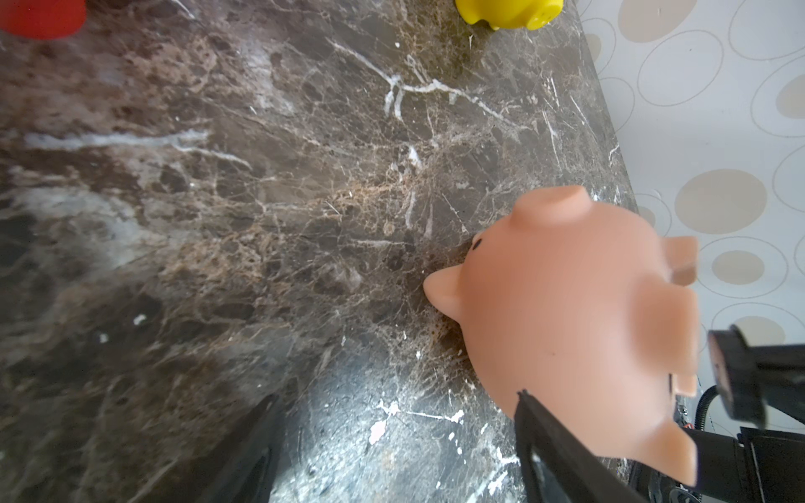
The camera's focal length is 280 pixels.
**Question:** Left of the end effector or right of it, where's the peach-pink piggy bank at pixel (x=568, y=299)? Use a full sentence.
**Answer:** For alignment with the peach-pink piggy bank at pixel (x=568, y=299), the direction of travel is right.

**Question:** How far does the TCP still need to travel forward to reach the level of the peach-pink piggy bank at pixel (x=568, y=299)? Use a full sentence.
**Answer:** For the fingertips to be even with the peach-pink piggy bank at pixel (x=568, y=299), the arm must advance 25 millimeters.

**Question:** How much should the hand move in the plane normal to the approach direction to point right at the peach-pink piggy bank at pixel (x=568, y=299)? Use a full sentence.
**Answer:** To center the peach-pink piggy bank at pixel (x=568, y=299) on the tool axis, the gripper moves 65 millimeters right and 24 millimeters up.

